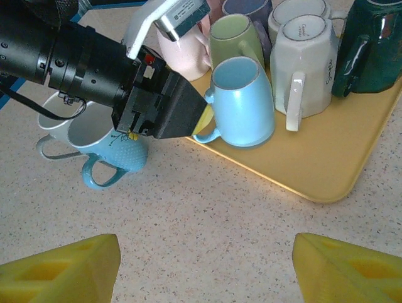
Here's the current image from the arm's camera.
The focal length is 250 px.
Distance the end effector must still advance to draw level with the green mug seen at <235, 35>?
11.2 inches along the approach axis.

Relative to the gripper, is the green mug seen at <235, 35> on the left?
no

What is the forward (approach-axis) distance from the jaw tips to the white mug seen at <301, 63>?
Looks like 9.2 inches.

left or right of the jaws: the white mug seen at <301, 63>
Right!

